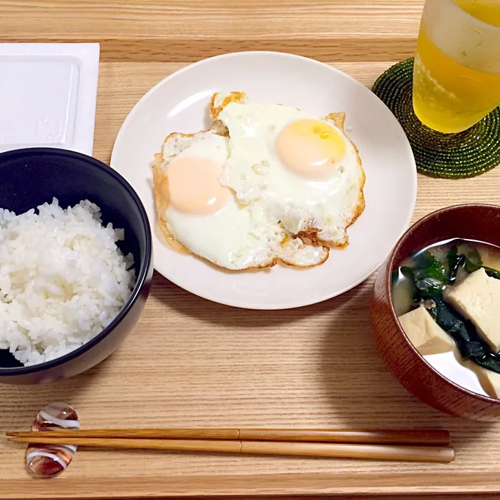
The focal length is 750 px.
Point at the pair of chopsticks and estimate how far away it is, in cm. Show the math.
Location: (263, 442)
Opposite edges: (10, 435), (454, 453)
Size in pixels = √((454 - 10)² + (453 - 435)²) = 444 px
True size ≈ 22.4 cm
Distance from the camera = focal length × true size / size in pixels = 750 × 22.4 / 444 = 37.8 cm
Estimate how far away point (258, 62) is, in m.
0.483
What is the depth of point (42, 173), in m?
0.400
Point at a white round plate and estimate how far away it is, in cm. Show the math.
Location: (304, 95)
Opposite edges: (135, 105), (402, 230)
Size in pixels = √((402 - 135)² + (230 - 105)²) = 295 px
True size ≈ 17.9 cm
Distance from the camera = focal length × true size / size in pixels = 750 × 17.9 / 295 = 45.5 cm
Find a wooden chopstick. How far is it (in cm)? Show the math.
Location: (255, 448)
Opposite edges: (8, 438), (453, 455)
Size in pixels = √((453 - 8)² + (455 - 438)²) = 445 px
True size ≈ 22.3 cm
Distance from the camera = focal length × true size / size in pixels = 750 × 22.3 / 445 = 37.6 cm
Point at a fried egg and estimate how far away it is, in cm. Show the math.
Location: (217, 210)
Opposite edges: (155, 155), (306, 267)
Size in pixels = √((306 - 155)² + (267 - 155)²) = 188 px
True size ≈ 10.8 cm
Distance from the camera = focal length × true size / size in pixels = 750 × 10.8 / 188 = 43.1 cm
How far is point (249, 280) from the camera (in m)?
0.416
